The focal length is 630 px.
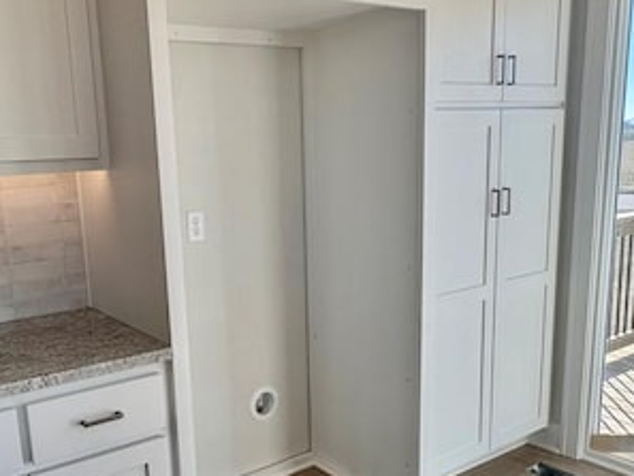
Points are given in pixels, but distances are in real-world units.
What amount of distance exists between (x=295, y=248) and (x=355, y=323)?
1.34 ft

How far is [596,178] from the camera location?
9.28ft

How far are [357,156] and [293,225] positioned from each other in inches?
16.3

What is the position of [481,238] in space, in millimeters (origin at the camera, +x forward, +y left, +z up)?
(2609, -619, -11)

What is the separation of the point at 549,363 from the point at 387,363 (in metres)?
0.94

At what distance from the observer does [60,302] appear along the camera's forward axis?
2.04 m

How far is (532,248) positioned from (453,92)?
821 mm

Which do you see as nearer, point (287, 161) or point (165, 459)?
point (165, 459)

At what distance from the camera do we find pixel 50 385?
147cm

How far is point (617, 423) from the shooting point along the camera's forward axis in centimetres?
300

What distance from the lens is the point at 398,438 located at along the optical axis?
2.47 metres

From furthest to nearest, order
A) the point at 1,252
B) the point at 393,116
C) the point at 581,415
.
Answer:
1. the point at 581,415
2. the point at 393,116
3. the point at 1,252

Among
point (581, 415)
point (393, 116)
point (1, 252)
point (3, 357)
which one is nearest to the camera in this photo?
point (3, 357)

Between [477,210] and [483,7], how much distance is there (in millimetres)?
735

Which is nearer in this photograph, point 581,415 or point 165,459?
point 165,459

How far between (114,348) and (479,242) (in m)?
1.53

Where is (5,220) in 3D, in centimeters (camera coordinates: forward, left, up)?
(191, 100, 6)

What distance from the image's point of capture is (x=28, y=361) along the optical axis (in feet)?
5.06

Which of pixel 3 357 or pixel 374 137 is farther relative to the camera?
pixel 374 137

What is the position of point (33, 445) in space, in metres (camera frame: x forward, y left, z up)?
(1.46, 0.71, -0.52)

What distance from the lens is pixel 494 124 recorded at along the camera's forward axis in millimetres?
2594

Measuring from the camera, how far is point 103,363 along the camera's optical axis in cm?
155

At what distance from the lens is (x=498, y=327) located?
9.03ft
